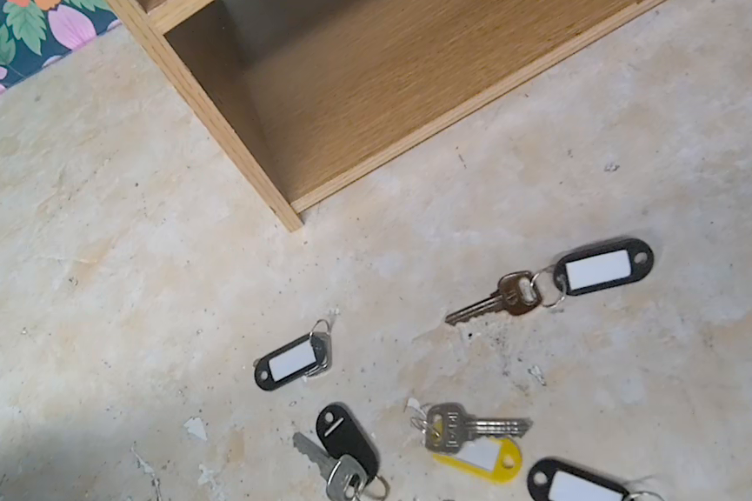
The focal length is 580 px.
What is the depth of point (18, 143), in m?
0.573
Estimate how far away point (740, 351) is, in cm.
27.4
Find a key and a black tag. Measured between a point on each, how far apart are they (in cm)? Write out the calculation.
Key: pixel (515, 297), depth: about 32.3 cm
Black tag: pixel (579, 493), depth: about 27.4 cm
Difference in the image plane: about 8.8 cm
Depth difference = 32.3 - 27.4 = 4.9 cm
Straight-line distance = sqrt(difference in the image plane^2 + depth difference^2) = sqrt(8.8^2 + 4.9^2) = 10.1 cm
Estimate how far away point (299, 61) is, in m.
0.439
